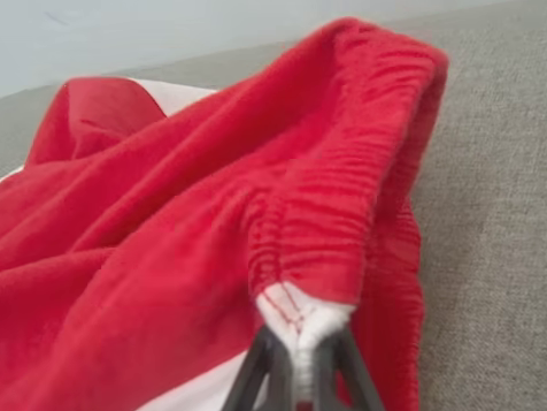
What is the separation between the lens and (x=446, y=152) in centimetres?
17.7

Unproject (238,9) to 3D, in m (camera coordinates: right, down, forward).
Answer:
(-0.030, -0.171, 0.530)

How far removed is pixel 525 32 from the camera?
0.211m

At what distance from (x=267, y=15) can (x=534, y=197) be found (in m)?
0.410

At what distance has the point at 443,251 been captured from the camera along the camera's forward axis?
148 mm

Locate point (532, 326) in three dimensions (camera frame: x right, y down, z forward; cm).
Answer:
(5.8, 2.7, 12.0)

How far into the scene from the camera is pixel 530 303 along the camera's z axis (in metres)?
0.124

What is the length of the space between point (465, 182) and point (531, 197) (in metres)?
0.020

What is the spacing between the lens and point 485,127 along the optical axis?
178mm

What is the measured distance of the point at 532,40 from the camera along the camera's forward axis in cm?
20.5

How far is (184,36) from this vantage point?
0.579 m

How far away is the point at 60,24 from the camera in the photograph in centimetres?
64.6

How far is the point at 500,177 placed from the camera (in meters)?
0.159

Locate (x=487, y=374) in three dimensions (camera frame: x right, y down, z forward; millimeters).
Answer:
(46, 36, 116)
